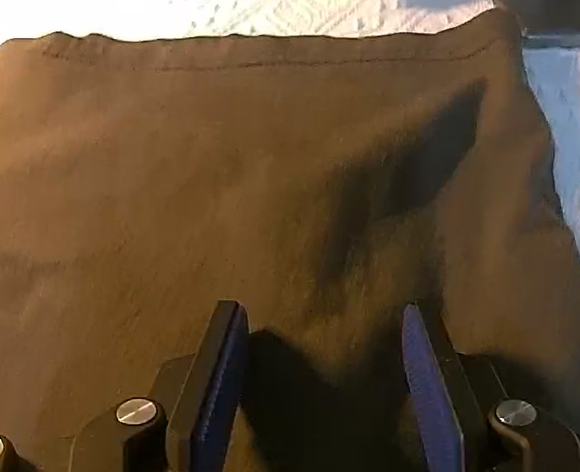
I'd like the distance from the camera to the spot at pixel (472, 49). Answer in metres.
The camera is 0.193 metres from the spot at pixel (472, 49).

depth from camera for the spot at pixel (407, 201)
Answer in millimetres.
It's about 156 millimetres away.

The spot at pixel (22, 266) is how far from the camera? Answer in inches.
Maybe 5.9 inches.

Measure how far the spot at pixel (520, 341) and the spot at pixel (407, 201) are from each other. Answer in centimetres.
5.5 centimetres

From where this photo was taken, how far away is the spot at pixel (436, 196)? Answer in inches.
6.2 inches.

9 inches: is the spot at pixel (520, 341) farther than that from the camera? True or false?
false

